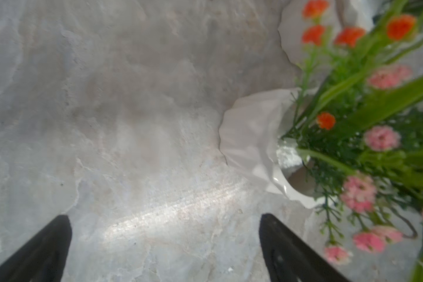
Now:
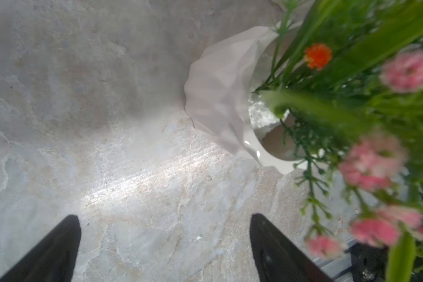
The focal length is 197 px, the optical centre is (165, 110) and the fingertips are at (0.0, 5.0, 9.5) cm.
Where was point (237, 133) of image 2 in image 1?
[268, 171]
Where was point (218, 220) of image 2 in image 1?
[249, 254]
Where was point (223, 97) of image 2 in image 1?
[255, 142]
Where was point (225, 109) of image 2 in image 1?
[256, 151]
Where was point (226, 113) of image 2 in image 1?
[258, 154]
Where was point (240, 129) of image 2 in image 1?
[270, 168]
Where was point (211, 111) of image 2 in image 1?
[244, 151]
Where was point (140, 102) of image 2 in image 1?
[183, 141]
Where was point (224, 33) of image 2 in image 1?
[252, 88]
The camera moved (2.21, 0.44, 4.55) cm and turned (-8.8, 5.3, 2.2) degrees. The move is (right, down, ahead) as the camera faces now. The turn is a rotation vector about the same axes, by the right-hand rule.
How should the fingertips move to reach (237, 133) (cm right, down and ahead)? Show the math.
Match in image 1: (268, 171)
Lens distortion: small
With the camera's turn undone = (268, 171) rotated by (8.8, -5.3, -2.2) degrees = (244, 134)
Disparity in x = 244 - 237 = 7 px, too small to triangulate
Depth ≈ 11.6 cm
Right of the camera = (x - centre x) * depth / focal length = (237 - 165) * 11.6 / 197 = 4.2 cm
Down from the camera = (y - centre y) * depth / focal length = (133 - 110) * 11.6 / 197 = 1.4 cm
Offset = (right, down, depth) - fingertips = (4.2, 1.4, 11.6) - (0.0, 5.0, 9.5) = (4.2, -3.6, 2.1) cm
Would closing now pinch that exact spot? no
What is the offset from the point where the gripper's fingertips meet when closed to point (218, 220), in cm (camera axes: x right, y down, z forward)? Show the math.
Match in image 1: (249, 254)
Lens distortion: small, but non-square pixels can throw off triangulation
Depth ≈ 21.3 cm
Right of the camera ≈ 5.8 cm
Down from the camera ≈ 11.2 cm
Offset = (right, down, depth) - fingertips = (5.8, 11.2, 21.3) - (0.0, 5.0, 9.5) = (5.8, 6.2, 11.8) cm
Would closing now pinch that exact spot? no
